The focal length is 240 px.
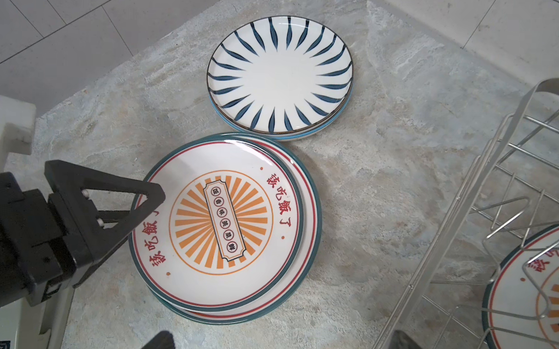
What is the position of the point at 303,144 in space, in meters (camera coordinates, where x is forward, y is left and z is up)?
(0.334, -0.032, 0.035)

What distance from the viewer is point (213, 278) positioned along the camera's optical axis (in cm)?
23.4

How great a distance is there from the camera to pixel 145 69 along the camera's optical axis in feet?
1.344

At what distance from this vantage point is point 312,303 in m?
0.245

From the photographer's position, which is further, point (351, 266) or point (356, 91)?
point (356, 91)

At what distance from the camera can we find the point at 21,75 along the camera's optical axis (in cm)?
38.5

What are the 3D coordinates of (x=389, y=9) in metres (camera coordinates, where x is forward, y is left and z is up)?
(0.457, -0.186, 0.259)

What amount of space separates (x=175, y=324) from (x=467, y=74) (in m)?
0.495

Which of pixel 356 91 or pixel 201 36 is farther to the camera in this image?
pixel 201 36

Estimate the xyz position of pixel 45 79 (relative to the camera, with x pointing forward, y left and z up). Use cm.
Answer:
(40.7, 37.7, 14.3)

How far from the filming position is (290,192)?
26.9cm

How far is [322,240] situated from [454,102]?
266mm

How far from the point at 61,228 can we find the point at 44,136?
0.988ft

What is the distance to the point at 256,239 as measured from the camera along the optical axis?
252 millimetres

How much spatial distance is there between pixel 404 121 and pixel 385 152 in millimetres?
57

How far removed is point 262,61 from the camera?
0.382 metres

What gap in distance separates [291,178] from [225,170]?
0.261 feet

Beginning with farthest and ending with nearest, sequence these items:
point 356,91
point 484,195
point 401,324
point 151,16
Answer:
1. point 151,16
2. point 356,91
3. point 484,195
4. point 401,324

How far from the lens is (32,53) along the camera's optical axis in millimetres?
383

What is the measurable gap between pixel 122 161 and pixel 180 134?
0.279 feet

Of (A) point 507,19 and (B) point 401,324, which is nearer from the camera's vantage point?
(B) point 401,324

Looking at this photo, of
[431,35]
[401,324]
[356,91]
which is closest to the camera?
[401,324]

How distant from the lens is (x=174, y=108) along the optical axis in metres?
0.371
